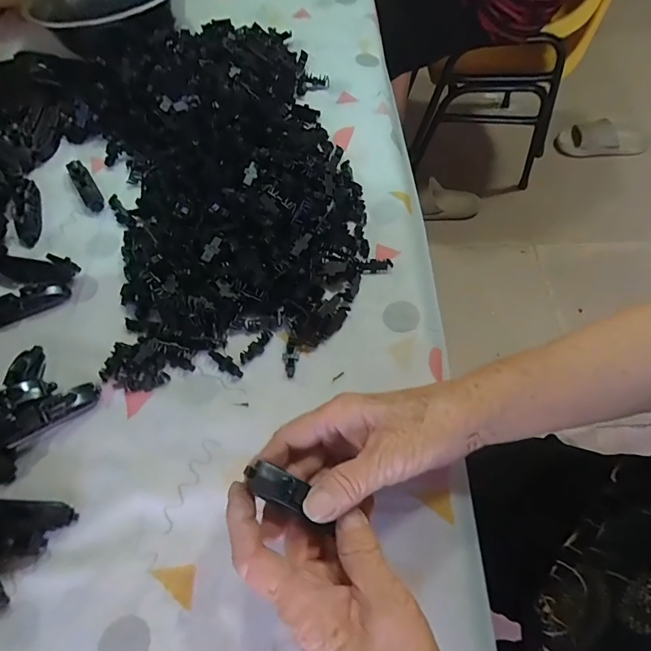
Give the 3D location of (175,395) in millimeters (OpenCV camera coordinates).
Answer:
(-125, 58, 343)

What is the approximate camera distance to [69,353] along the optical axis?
1.178ft

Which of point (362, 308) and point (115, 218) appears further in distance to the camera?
point (115, 218)

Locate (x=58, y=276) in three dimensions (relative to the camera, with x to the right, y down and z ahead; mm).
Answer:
(-250, -46, 387)

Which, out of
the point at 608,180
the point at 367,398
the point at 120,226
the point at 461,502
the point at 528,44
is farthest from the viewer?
the point at 608,180

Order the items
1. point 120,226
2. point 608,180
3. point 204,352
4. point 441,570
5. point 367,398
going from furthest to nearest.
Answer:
point 608,180, point 120,226, point 204,352, point 441,570, point 367,398

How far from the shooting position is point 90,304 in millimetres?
381

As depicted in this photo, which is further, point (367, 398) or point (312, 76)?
point (312, 76)

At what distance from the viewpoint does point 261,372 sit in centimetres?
35.2

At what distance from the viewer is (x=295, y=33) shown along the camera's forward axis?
1.794 feet

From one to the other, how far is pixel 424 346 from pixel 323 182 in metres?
0.20

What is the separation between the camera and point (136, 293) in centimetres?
37.3

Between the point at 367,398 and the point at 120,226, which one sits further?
the point at 120,226

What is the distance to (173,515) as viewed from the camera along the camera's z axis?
11.86 inches

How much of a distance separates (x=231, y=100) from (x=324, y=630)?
1.520 ft

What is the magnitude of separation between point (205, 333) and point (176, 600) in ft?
0.66

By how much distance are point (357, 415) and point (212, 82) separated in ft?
1.25

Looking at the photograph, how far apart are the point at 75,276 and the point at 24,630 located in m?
0.28

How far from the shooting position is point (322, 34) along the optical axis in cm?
54.6

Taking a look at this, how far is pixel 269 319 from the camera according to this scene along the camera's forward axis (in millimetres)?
370

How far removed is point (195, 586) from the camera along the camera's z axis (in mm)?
283

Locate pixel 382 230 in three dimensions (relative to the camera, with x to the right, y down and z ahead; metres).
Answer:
(0.057, -0.095, 0.414)

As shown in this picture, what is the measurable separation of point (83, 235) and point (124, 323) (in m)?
0.12
